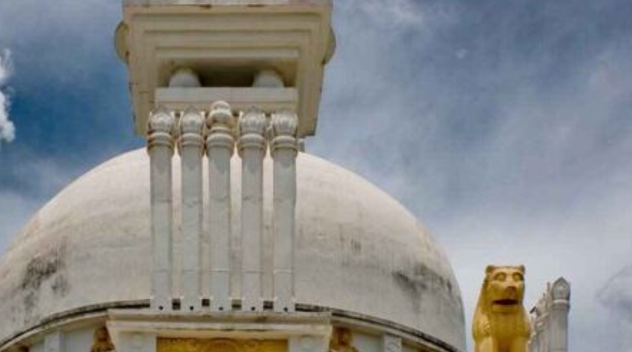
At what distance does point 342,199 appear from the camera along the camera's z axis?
3798cm

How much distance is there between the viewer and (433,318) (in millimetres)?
38161

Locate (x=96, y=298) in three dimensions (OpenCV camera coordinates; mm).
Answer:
(-4884, 2721, 35841)

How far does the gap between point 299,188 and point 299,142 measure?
495 centimetres

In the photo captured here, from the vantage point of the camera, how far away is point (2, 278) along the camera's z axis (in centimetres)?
3899

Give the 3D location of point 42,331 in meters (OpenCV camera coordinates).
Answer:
(-6.17, 3.50, 36.23)

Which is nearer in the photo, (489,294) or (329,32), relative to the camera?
(489,294)

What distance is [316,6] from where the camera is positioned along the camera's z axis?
108 feet

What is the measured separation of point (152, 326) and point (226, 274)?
1.83 metres

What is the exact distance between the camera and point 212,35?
108 ft

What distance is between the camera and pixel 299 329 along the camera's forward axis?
2927 cm

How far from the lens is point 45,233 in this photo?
37983mm

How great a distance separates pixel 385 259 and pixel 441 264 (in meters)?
2.70

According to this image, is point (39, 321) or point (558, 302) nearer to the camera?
point (558, 302)

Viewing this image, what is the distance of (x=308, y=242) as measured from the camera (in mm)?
36484

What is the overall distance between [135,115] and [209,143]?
5.04 metres

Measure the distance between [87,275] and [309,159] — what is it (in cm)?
649

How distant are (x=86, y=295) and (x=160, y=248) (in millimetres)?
6985

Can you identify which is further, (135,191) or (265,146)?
(135,191)

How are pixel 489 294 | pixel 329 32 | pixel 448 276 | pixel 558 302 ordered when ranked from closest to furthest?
pixel 489 294 → pixel 558 302 → pixel 329 32 → pixel 448 276

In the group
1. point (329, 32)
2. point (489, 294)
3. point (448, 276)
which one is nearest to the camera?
point (489, 294)

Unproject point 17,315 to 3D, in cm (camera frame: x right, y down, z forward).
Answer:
(-695, 325, 3745)

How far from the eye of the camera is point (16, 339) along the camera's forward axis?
36.9 metres
